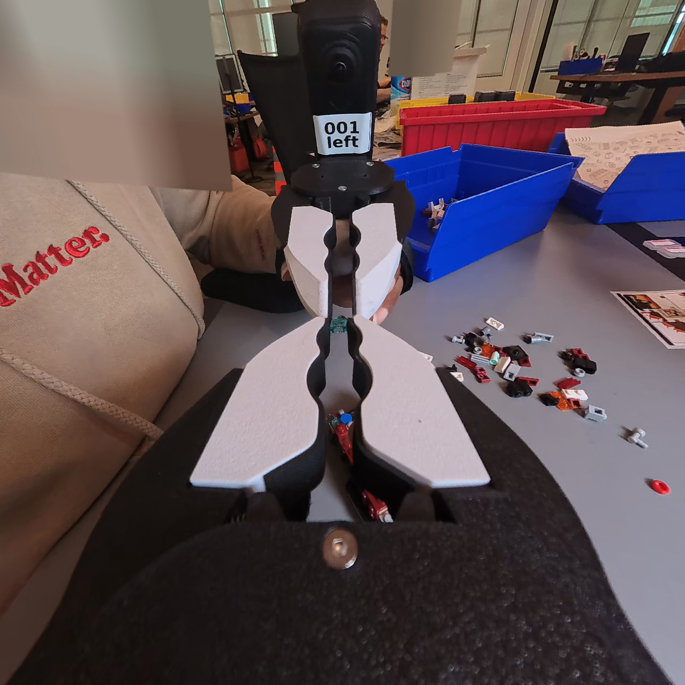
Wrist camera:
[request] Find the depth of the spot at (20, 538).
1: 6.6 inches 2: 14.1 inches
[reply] 1
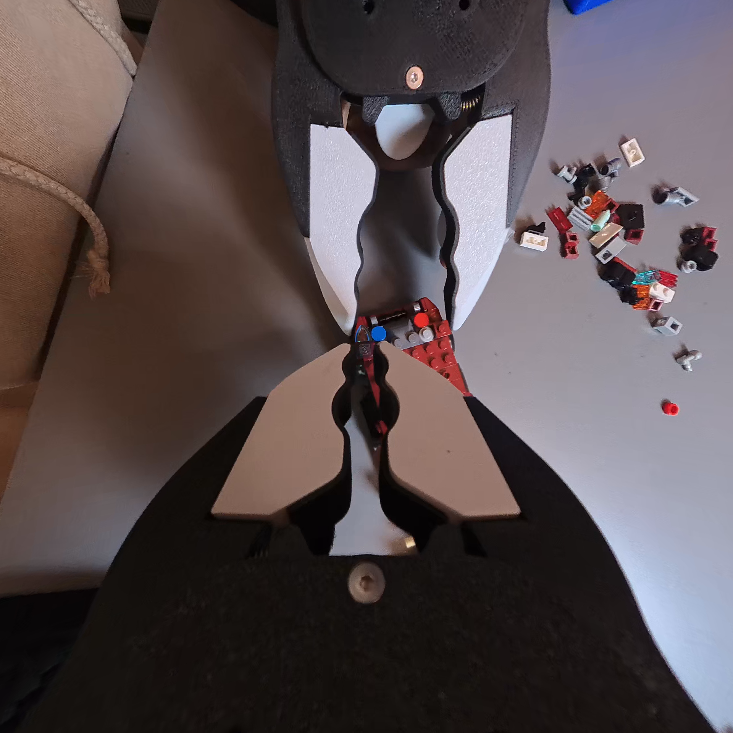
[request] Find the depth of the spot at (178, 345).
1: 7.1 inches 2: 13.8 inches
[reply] 1
